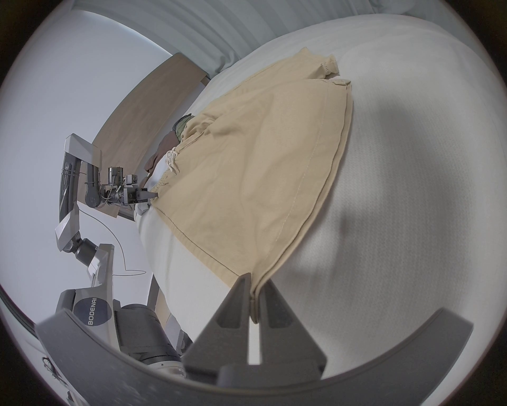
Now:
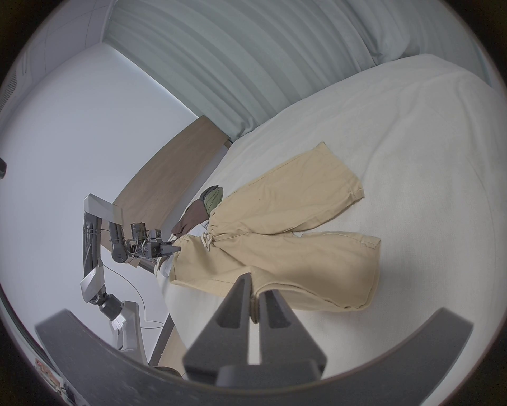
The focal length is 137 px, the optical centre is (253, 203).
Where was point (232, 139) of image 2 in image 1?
[210, 75]
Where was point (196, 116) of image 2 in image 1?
[171, 54]
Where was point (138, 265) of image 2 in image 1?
[117, 214]
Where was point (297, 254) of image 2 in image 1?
[258, 119]
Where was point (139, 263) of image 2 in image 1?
[118, 212]
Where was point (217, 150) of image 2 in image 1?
[193, 87]
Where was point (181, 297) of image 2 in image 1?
[151, 224]
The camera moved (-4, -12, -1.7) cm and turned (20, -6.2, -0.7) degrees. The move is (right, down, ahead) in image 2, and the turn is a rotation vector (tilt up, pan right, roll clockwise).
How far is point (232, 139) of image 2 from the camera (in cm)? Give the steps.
Match in image 1: (210, 75)
Lens distortion: too large to triangulate
Estimated depth ≈ 140.2 cm
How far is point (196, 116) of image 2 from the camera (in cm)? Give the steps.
Match in image 1: (171, 54)
Lens distortion: too large to triangulate
Estimated depth ≈ 127.1 cm
